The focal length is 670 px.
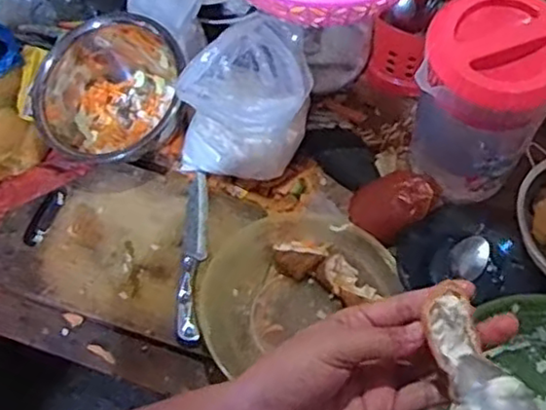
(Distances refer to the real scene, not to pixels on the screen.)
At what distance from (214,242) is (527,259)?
33.7cm

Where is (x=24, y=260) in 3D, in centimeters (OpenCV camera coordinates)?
(-27.8, 6.2, 76.7)

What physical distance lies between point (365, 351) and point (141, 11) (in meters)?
0.56

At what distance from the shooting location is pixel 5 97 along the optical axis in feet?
2.65

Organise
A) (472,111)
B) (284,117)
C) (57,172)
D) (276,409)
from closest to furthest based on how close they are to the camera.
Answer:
1. (276,409)
2. (472,111)
3. (284,117)
4. (57,172)

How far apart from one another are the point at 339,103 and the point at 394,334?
0.52 meters

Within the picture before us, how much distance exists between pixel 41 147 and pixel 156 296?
0.24m

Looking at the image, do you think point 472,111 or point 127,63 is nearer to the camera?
point 472,111

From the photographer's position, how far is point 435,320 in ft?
1.13

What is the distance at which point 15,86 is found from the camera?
81.3 centimetres

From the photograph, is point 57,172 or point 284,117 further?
point 57,172

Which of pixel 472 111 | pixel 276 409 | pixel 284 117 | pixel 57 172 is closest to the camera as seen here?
pixel 276 409

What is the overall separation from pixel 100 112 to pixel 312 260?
32.2 centimetres

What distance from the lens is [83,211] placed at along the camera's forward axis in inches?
30.59

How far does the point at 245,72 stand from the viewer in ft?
2.34

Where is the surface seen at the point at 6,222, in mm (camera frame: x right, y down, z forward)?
(-300, 20, 773)

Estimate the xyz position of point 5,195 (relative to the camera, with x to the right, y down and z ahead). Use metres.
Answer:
(-0.314, -0.011, 0.805)

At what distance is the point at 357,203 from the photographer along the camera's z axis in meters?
0.75

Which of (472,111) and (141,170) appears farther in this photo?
(141,170)

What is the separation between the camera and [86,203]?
0.78m

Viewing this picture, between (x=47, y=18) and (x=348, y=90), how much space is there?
391mm

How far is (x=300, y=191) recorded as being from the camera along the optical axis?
76.7 centimetres

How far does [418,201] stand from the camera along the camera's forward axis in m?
0.71
